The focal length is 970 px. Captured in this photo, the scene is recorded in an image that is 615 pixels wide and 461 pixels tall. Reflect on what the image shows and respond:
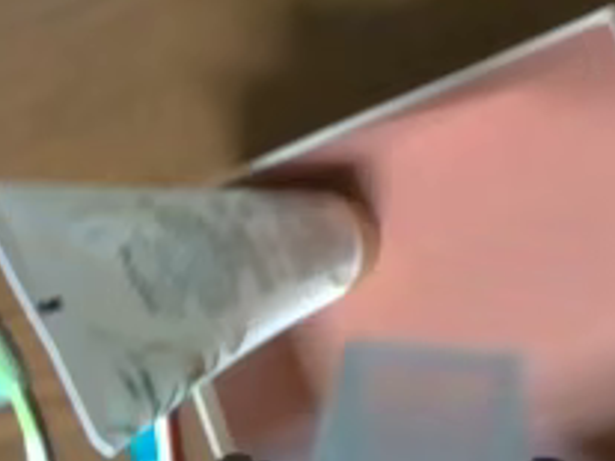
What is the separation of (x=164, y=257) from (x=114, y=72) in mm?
214

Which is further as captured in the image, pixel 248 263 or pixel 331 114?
pixel 331 114

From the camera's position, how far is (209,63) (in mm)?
457

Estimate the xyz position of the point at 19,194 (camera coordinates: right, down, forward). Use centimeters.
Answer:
(-7.4, -1.0, 25.7)

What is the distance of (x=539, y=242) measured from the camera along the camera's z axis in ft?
1.32

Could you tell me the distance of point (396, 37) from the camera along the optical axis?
423 mm

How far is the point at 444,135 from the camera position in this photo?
0.42m

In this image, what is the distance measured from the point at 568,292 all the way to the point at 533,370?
3.7 cm

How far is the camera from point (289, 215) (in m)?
0.35

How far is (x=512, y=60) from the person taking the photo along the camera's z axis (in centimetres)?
31.7

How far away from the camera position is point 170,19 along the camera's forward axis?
1.520ft

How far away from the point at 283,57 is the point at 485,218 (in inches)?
4.68

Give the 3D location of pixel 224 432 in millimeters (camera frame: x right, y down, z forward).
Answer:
(-30, 76, 371)

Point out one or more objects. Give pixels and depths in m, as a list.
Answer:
- container [586, 233]: 0.395 m

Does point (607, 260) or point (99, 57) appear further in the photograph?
point (99, 57)

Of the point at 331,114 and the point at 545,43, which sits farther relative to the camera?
the point at 331,114

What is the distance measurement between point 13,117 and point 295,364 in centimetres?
19.5

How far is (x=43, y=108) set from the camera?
1.616ft
